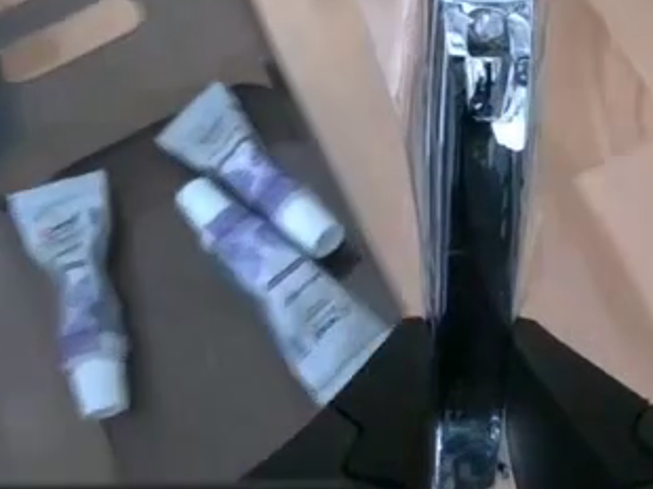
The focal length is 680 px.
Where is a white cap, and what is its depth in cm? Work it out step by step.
Location: (95, 369)
Endpoints: (93, 354), (104, 419)
Span in the image = √((104 − 93)² + (419 − 354)²) = 66 px
True span ≈ 2.3 cm
Distance from the camera = focal length × true span ÷ span in the image = 680 × 2.3 ÷ 66 = 23.7 cm
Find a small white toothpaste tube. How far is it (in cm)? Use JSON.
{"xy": [62, 220], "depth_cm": 27.1}
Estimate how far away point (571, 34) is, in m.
0.296
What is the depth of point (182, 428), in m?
0.255
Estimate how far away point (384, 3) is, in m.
0.311
